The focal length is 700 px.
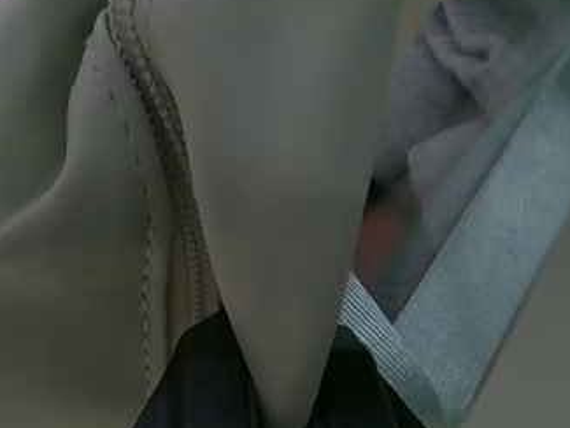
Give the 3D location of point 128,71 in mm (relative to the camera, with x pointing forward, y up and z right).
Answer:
(89, 18, -20)

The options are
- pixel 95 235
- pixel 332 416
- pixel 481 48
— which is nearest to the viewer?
pixel 332 416

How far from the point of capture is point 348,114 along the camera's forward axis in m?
0.077

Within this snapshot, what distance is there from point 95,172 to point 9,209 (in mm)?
17

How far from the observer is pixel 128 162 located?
9.0 cm

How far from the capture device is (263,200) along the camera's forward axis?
7.3 cm

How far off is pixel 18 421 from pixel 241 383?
0.063 metres

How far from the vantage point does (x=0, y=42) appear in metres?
0.103

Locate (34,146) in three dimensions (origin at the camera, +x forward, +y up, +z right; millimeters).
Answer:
(101, 10, -37)

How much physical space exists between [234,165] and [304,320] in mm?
18

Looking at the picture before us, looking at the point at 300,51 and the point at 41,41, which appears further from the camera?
the point at 41,41

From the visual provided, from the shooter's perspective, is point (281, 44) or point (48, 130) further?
point (48, 130)

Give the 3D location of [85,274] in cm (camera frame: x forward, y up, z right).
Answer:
(9.7, -0.9, -2.9)

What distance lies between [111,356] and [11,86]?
4.4 cm

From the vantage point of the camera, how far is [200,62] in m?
0.080

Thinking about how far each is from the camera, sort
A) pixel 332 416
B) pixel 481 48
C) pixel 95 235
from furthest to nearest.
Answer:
pixel 481 48
pixel 95 235
pixel 332 416

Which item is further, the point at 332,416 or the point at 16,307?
the point at 16,307

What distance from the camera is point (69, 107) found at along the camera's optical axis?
94 millimetres

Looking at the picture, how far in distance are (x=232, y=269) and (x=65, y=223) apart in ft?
0.101

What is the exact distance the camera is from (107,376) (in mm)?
108

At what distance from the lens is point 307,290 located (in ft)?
0.235

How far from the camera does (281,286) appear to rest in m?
0.072
